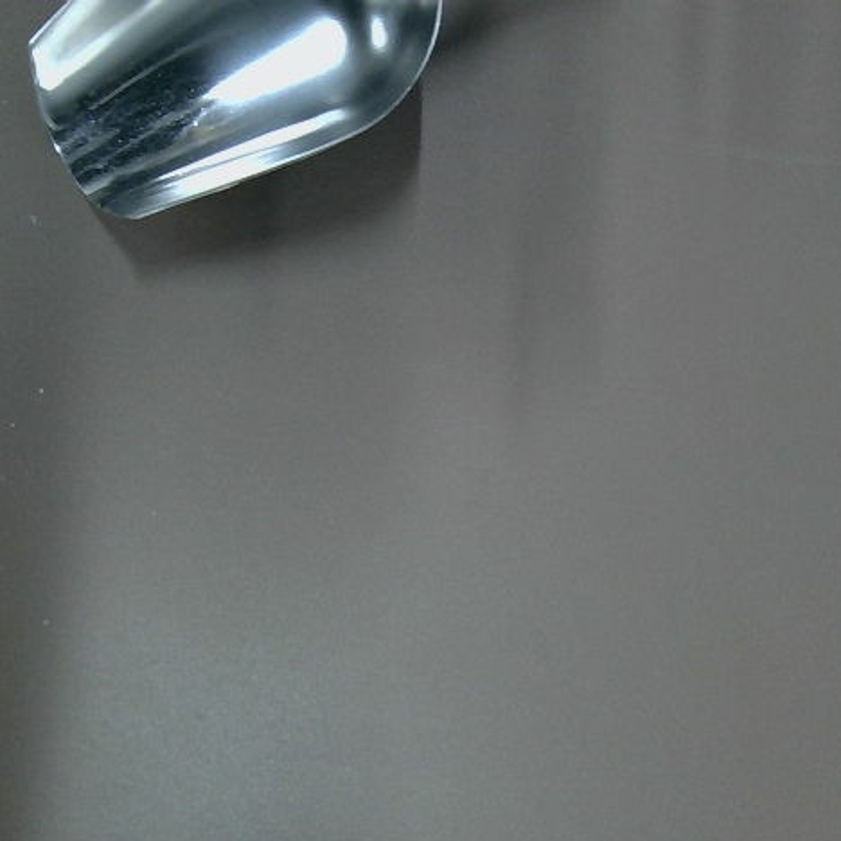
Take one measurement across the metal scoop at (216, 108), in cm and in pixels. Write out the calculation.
Actual size ≈ 12.2 cm
Edges: (40, 108), (390, 108)
Size in pixels = 390 − 40 = 350 px
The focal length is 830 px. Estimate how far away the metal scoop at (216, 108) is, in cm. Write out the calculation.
Depth = focal length × actual size / size in pixels = 830 × 12.2 / 350 = 28.9 cm
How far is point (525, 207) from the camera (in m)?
0.330
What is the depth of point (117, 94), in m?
0.286
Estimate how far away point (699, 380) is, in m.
0.343
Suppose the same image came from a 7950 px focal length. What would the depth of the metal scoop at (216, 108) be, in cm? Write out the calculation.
Depth = focal length × actual size / size in pixels = 7950 × 12.2 / 350 = 277.1 cm
